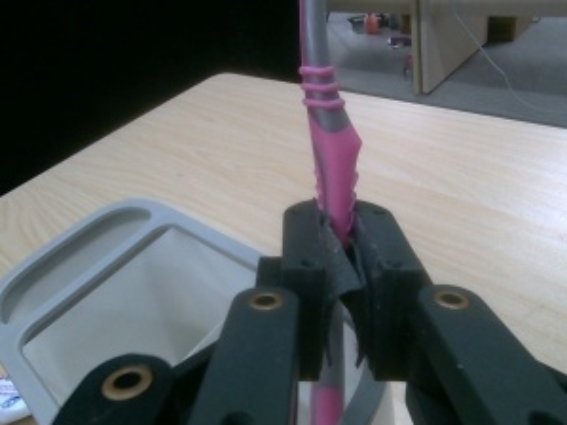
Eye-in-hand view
1. Please report how much more distance separates the camera from the point at (418, 4) than from the point at (255, 120). (in inches) Answer in JSON.
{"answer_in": 38.1}
2. Is the point at (545, 82) or is the cup at (73, 289) the farther one from the camera? Answer in JSON.
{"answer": "point at (545, 82)"}
3. How far off is the point at (511, 122) from whoever took this picture (inches)? Answer in JSON.
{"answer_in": 14.1}
4. What distance is the point at (499, 27) from the camera at (inches)? Answer in JSON.
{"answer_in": 72.0}
